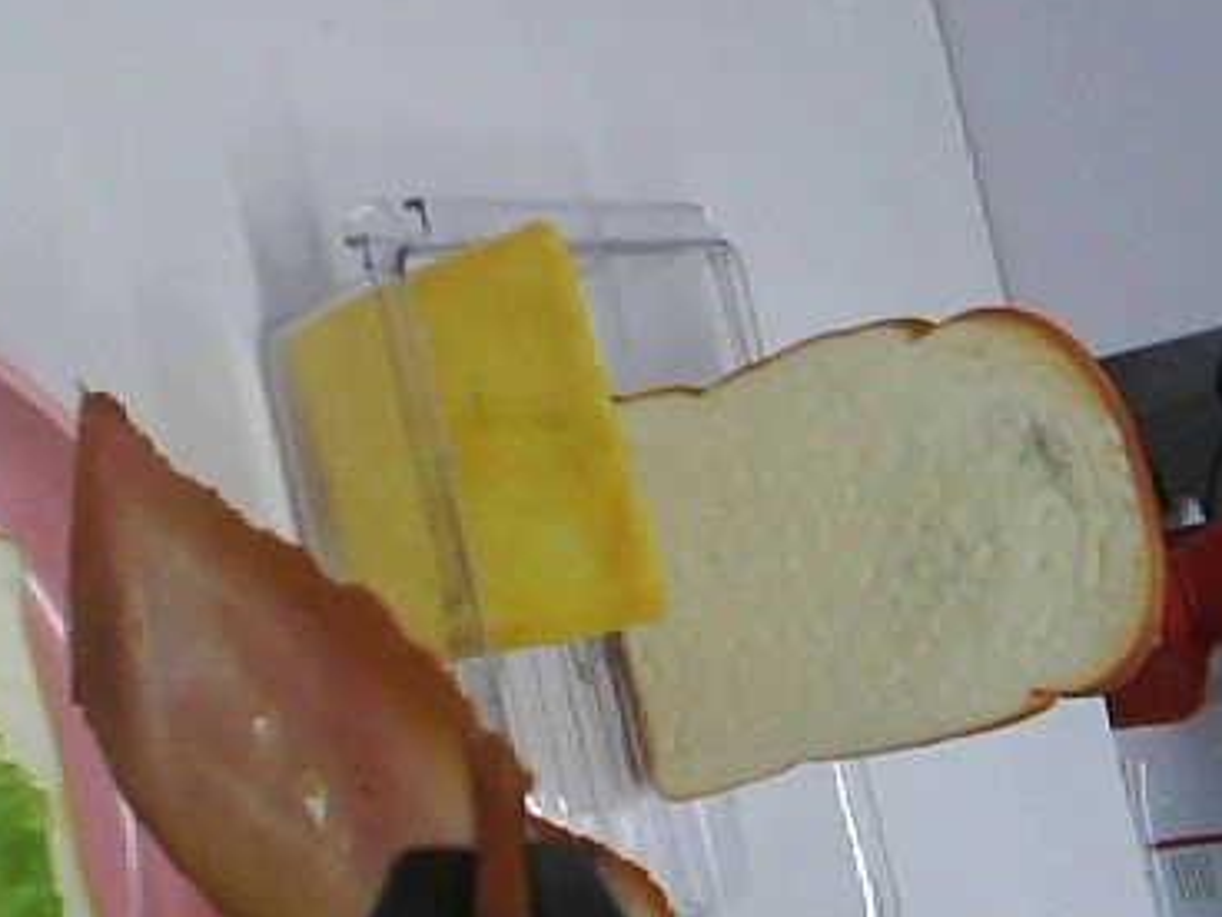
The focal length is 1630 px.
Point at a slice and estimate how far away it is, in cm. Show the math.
Pixel: (904, 519)
Edge pixels: (832, 338), (926, 739)
Size in pixels = √((926 − 832)² + (739 − 338)²) = 412 px
Actual size ≈ 9.8 cm
Depth = focal length × actual size / size in pixels = 1630 × 9.8 / 412 = 38.8 cm
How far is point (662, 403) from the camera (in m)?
0.419
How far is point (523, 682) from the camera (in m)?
0.407
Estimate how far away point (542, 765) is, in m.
0.407
